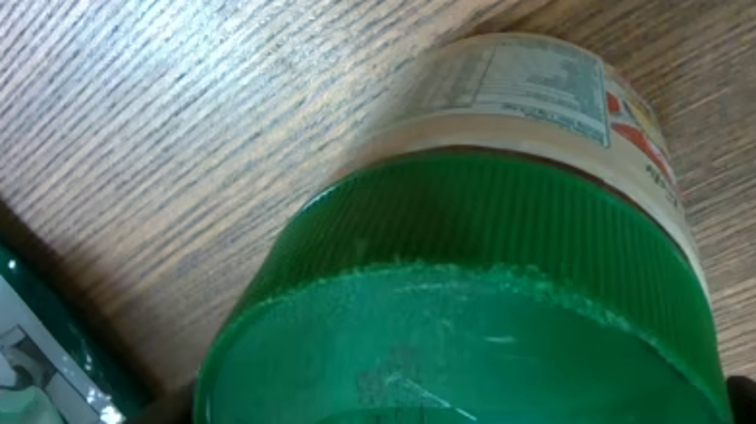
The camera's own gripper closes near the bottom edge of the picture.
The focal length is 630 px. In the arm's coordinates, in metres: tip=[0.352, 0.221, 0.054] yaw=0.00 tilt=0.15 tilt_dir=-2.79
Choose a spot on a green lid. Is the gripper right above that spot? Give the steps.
Green lid: pixel (461, 371)
Where the gripper would land: (513, 196)
Error right in the image ≈ 0.001 m
Error up in the image ≈ 0.026 m, ignoring height (the point only appears below the landing spot because of the viewpoint)
Image right, in the arm's axes = (cos(yaw), sin(yaw)) = (cos(0.00), sin(0.00)) = (1.000, 0.000)
Image up, in the arm's axes = (-sin(yaw), cos(yaw)) = (0.000, 1.000)
Move = error right * image right + error up * image up = 0.001 * (1.000, 0.000) + 0.026 * (0.000, 1.000) = (0.001, 0.026) m
Goal = tip + move = (0.352, 0.221) + (0.001, 0.026) = (0.353, 0.247) m
Distance to move = sqrt(0.001^2 + 0.026^2) = 0.026 m
Lined up (within 0.02 m)? 0.026 >= 0.02, so no
